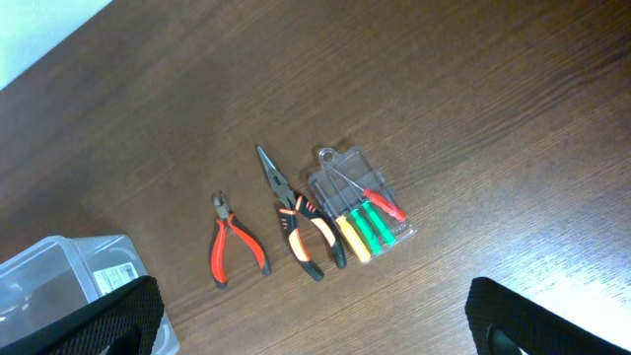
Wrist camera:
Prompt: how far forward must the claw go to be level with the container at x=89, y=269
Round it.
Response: around 17 centimetres

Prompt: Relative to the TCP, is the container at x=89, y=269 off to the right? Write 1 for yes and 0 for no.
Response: 0

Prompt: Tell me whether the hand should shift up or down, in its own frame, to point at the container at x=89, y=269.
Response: down

